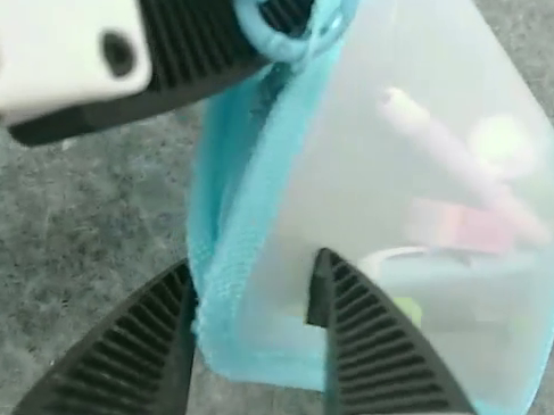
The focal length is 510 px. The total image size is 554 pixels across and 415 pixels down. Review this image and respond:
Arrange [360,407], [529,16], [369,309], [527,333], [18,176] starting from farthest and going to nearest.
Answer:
[529,16] → [527,333] → [18,176] → [369,309] → [360,407]

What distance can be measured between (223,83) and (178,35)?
0.012 m

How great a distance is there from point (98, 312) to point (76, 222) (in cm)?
3.4

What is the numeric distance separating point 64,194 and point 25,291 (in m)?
0.037

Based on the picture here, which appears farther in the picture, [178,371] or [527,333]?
[527,333]

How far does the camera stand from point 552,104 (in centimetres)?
27.7

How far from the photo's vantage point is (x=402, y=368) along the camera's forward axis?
0.088m

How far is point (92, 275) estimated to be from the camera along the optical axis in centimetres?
19.1

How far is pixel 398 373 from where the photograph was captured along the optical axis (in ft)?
0.285

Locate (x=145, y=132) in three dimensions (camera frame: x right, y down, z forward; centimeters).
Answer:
(-5.4, -3.1, 20.8)

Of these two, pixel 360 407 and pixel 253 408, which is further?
pixel 253 408

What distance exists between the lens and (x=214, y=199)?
12.0cm

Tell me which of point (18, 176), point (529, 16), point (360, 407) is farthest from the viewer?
point (529, 16)

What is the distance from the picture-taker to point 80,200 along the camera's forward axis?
0.196 m

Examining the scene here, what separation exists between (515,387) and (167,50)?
22.6 centimetres

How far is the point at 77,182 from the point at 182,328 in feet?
0.379

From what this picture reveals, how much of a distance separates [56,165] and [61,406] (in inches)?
5.40

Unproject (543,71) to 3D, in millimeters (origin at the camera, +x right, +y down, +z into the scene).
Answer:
(146, -75, 280)

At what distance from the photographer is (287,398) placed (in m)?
0.202

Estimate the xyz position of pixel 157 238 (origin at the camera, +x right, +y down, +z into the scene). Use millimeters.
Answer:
(-47, 12, 201)

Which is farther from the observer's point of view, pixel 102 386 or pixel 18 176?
pixel 18 176

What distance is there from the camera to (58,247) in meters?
0.190

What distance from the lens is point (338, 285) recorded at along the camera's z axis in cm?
11.2
